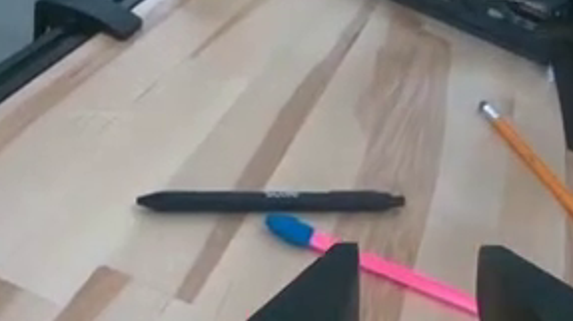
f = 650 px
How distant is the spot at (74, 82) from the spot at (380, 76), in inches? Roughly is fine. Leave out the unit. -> 8
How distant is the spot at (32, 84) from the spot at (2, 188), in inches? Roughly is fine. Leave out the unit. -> 3
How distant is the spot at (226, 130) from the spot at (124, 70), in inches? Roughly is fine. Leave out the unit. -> 3
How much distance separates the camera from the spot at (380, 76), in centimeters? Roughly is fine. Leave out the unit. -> 47
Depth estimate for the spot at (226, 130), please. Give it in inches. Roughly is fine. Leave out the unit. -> 15
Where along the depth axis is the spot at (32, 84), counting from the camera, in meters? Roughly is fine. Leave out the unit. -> 0.37
